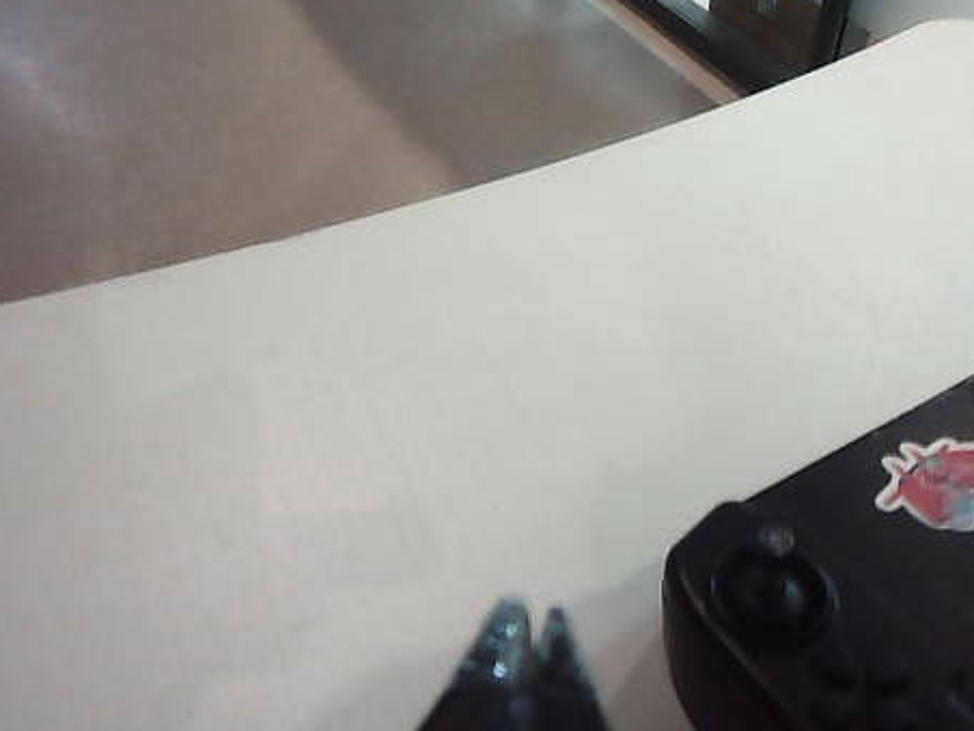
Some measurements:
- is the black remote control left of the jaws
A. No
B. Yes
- A
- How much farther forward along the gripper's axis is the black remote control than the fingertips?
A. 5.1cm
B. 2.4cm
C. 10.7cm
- C
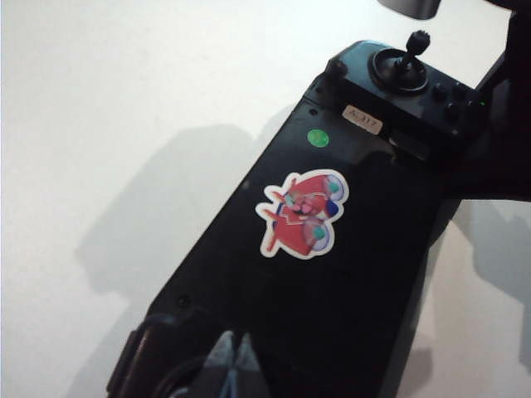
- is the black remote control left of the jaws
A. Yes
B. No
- B
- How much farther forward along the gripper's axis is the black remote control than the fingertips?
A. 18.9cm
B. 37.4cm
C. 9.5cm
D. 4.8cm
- D
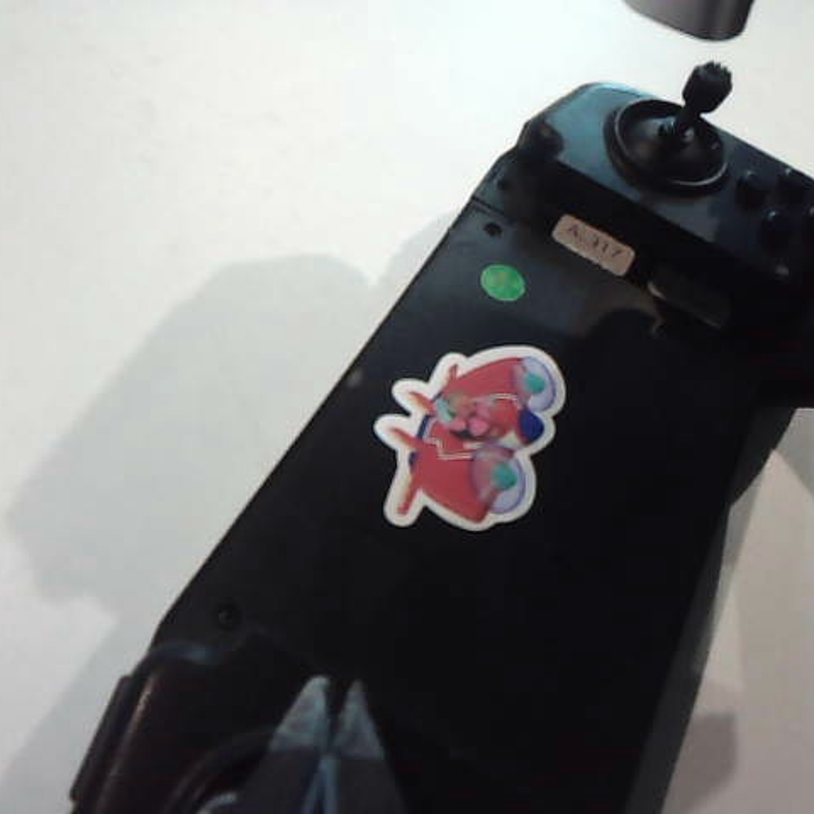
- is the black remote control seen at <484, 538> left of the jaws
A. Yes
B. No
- B
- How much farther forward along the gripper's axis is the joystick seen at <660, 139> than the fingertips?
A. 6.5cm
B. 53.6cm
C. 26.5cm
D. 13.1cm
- D
